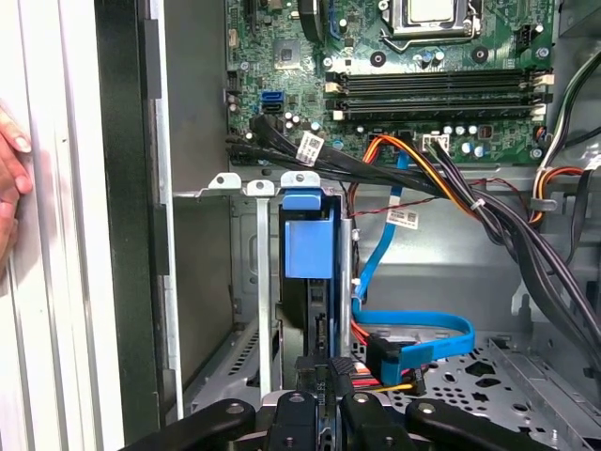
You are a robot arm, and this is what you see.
**Question:** Which of the metal drive cage seen at [246, 283] and the disk seen at [309, 246] is the camera farther from?
**Answer:** the metal drive cage

**Question:** Range to pixel [590, 371]?
**Answer:** 0.185m

**Question:** Which would the camera see as farther away: pixel [338, 293] or pixel [67, 377]?
**Answer:** pixel [67, 377]

**Question:** whats closer to the camera pixel [466, 369] or pixel [412, 239]
**Answer:** pixel [466, 369]

**Question:** What's the depth to pixel [375, 282]?
**Answer:** 0.325m

**Question:** Tell me if pixel [305, 81] is beyond 0.2m from the camera. (yes/no)
**Answer:** yes

**Question:** Using depth, how far is the metal drive cage seen at [246, 283] from the disk seen at [309, 246]?
**Answer:** 0.179m

